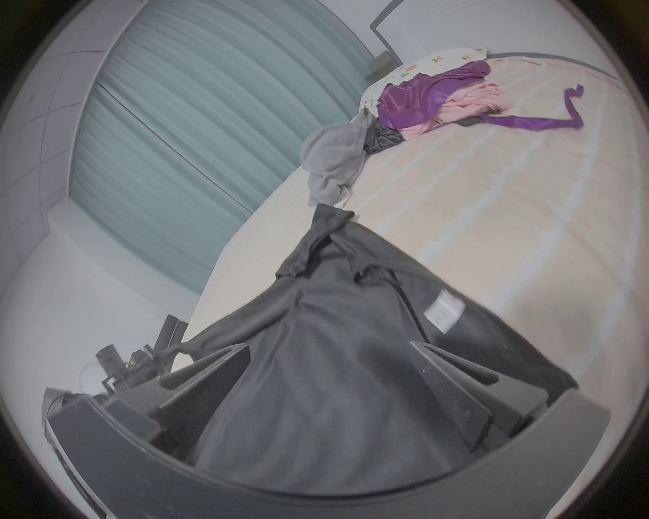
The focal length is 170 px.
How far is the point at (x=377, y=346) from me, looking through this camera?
It's roughly 13.7 centimeters from the lens.
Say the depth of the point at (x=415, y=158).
It's about 25.5 centimeters away.
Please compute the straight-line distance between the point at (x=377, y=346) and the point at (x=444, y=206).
Just about 16.5 centimeters.
